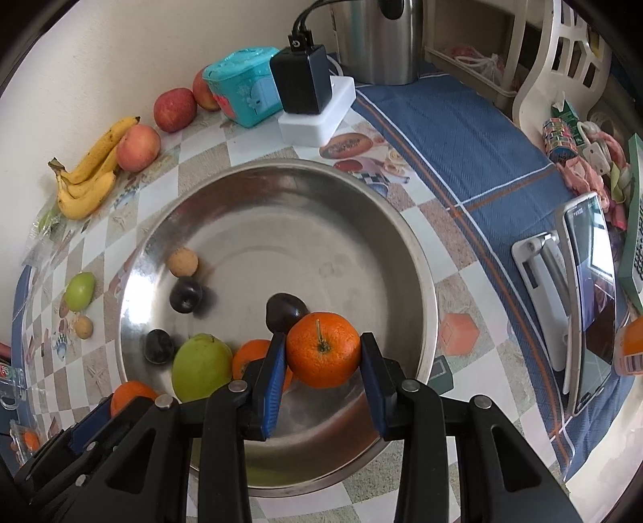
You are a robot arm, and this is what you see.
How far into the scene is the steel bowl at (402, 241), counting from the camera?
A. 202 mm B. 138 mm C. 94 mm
B. 138 mm
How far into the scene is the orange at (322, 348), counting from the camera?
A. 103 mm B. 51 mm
A. 103 mm
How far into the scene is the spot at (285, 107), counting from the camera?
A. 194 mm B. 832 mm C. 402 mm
A. 194 mm
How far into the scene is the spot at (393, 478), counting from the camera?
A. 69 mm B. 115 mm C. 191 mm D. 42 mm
B. 115 mm
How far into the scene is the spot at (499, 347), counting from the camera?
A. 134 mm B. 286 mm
A. 134 mm
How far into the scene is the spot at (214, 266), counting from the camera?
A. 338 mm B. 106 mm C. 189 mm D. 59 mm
C. 189 mm
